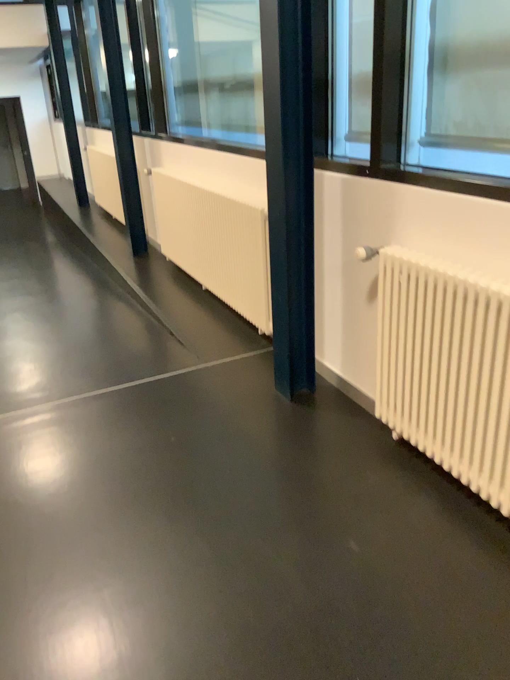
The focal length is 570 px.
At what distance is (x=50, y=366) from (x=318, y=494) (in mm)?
2034

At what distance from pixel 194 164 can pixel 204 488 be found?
8.85 feet

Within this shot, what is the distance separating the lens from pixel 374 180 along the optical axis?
2.27m

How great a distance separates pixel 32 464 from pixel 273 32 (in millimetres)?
2055

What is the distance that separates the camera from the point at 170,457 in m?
2.46

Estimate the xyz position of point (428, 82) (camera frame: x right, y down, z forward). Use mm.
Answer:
(672, -967, 2189)

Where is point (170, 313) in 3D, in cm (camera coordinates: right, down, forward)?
(-61, -14, 409)

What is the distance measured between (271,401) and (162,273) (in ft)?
7.86

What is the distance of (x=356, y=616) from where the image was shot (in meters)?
1.65

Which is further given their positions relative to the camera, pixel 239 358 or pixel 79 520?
pixel 239 358

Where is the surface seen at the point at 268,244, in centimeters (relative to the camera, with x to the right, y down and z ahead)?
(7, -43, 277)

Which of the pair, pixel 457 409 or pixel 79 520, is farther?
pixel 79 520

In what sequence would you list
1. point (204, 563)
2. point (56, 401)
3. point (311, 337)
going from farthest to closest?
point (56, 401) > point (311, 337) > point (204, 563)

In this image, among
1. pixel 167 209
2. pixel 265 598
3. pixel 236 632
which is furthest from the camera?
pixel 167 209

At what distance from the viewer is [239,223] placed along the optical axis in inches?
134

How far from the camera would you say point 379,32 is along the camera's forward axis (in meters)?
2.14

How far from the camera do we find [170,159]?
4617 mm

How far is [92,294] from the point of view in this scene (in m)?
4.99

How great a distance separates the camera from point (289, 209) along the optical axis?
2.52 metres

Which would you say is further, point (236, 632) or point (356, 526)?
point (356, 526)

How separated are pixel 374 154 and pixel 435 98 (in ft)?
0.98

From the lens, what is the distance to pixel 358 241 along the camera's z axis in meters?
2.47

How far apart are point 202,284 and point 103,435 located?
6.33ft
